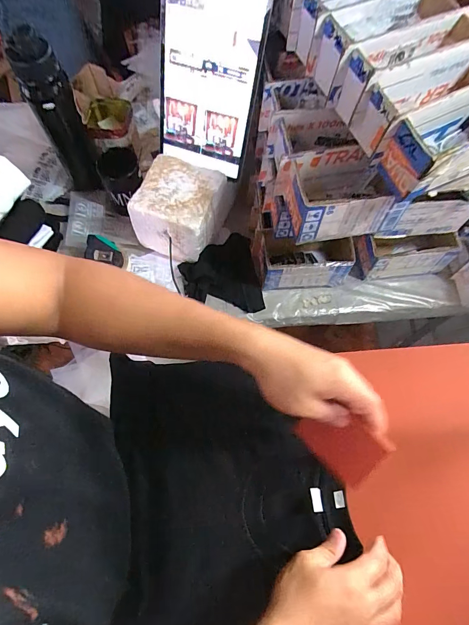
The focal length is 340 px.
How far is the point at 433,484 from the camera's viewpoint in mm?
428

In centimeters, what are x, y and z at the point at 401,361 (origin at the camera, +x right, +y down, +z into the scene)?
(22.9, 7.4, 47.9)

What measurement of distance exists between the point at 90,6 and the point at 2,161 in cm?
214.9

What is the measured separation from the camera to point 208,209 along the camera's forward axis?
25.20 inches

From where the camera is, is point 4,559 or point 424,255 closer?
point 4,559

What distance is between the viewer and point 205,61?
0.609 metres

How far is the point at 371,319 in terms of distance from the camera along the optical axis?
69.9 cm

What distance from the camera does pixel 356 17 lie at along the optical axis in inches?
21.98

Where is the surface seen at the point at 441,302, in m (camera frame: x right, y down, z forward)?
(0.390, -0.008, 0.684)

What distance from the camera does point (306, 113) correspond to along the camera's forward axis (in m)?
0.563

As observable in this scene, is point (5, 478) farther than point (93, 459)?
No

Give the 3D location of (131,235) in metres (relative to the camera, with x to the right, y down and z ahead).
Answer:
(-0.215, -0.147, 0.731)

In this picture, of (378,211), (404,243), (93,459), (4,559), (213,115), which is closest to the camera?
(4,559)

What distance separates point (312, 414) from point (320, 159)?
38.1 cm

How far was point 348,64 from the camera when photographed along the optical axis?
500 mm

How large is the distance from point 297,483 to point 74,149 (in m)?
0.747

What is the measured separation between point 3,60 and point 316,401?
2756mm

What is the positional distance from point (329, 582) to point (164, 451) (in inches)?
9.85

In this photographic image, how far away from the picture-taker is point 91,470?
0.299m

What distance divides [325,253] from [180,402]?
440mm

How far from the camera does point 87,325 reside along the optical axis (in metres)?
0.330

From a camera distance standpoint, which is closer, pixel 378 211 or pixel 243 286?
pixel 378 211

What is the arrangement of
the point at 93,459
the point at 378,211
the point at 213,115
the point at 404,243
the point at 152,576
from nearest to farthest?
the point at 93,459 < the point at 152,576 < the point at 378,211 < the point at 213,115 < the point at 404,243
